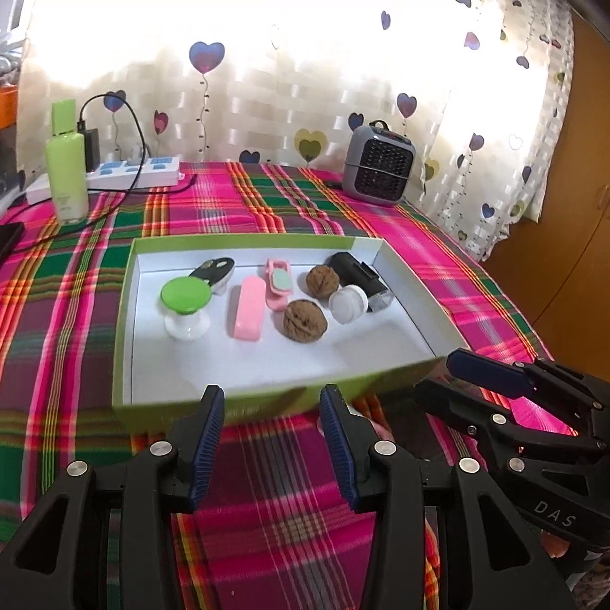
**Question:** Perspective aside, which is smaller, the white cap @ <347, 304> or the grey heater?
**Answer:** white cap

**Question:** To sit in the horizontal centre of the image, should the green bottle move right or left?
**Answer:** right

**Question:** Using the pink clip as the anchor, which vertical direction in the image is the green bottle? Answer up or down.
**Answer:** up

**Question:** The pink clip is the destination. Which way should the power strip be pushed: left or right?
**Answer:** right

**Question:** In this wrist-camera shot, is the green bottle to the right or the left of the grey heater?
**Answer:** left

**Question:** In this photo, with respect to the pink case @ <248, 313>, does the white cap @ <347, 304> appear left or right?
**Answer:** right

